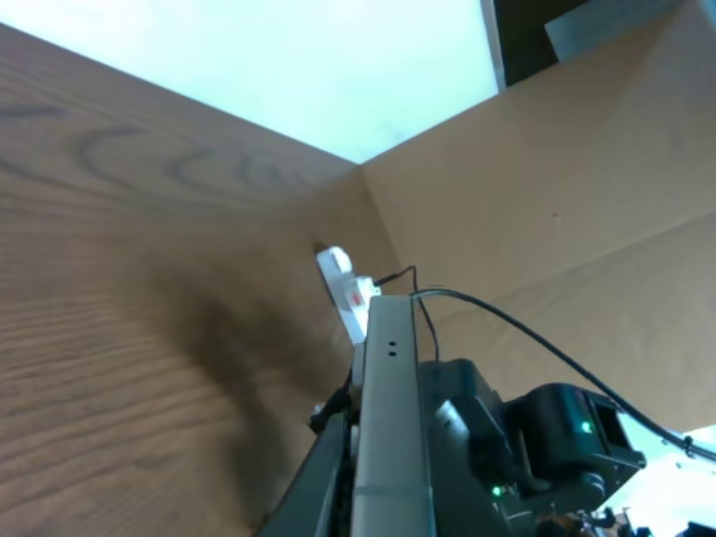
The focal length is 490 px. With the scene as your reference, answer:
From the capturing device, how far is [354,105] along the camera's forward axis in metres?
0.82

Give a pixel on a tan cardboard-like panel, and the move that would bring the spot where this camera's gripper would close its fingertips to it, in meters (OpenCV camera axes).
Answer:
(592,224), offset (0.488, -0.127, 0.884)

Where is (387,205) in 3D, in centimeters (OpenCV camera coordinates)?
(7.2, -14.9, 114.3)

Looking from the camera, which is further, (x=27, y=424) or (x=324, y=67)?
(x=324, y=67)

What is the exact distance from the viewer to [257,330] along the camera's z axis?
1.743 ft

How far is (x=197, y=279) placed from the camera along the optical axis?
0.48m

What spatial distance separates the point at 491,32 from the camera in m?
0.74

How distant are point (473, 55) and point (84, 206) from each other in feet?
2.17

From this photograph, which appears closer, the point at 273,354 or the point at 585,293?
the point at 273,354

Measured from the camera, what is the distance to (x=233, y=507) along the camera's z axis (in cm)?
39.9

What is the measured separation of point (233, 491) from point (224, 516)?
2.2 centimetres

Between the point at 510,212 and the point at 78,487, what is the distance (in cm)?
92.8

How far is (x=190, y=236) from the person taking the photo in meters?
0.49

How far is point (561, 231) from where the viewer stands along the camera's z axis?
39.51 inches

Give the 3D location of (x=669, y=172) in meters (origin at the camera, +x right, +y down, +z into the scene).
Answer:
(0.625, -0.194, 0.917)

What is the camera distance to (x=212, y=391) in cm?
43.2

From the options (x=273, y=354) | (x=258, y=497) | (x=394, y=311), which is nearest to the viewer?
(x=394, y=311)

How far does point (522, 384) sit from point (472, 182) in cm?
46.2
